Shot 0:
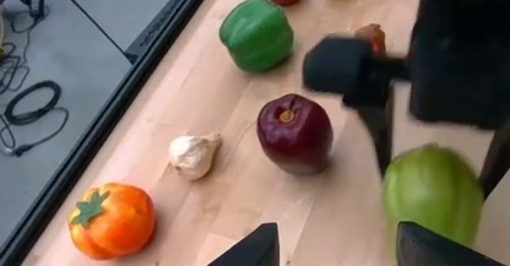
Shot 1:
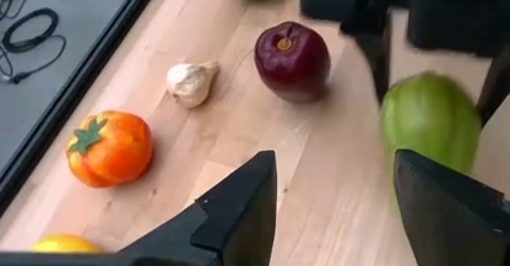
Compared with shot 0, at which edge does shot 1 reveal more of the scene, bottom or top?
Bottom.
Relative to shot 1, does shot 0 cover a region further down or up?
Up.
